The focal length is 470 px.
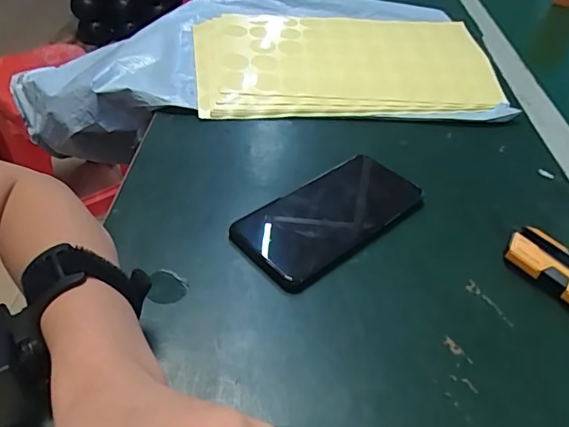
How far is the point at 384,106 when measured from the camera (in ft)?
1.66

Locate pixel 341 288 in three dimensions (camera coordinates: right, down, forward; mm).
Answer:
(39, 52, 325)

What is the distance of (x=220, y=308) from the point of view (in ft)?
0.99

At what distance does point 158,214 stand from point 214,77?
0.20 meters

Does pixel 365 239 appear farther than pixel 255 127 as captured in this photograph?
No

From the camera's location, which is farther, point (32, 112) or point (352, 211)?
point (32, 112)

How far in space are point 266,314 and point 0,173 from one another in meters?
0.20

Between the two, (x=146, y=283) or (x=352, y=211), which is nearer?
(x=146, y=283)

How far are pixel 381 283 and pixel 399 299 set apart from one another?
0.058 ft

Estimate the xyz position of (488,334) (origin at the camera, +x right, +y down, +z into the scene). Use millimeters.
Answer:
(133, 79, 310)

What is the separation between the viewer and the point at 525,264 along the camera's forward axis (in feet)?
1.13

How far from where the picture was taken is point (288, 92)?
0.49 m

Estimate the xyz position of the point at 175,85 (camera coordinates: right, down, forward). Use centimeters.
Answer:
(-11.3, -13.3, 48.3)

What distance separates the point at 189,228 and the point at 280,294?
0.290 ft

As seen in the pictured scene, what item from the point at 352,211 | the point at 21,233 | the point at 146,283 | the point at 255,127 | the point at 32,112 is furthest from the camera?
the point at 32,112

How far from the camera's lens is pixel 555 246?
1.135ft

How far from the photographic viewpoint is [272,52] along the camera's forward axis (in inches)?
21.25

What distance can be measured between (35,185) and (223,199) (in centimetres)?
13.7

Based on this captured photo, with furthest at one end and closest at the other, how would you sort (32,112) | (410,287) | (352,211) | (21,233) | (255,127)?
1. (32,112)
2. (255,127)
3. (352,211)
4. (410,287)
5. (21,233)

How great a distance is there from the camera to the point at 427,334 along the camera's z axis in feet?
1.00

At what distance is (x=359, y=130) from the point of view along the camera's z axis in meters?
0.48

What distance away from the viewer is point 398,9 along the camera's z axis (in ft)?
2.18

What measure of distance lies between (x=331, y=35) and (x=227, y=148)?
23.7 cm
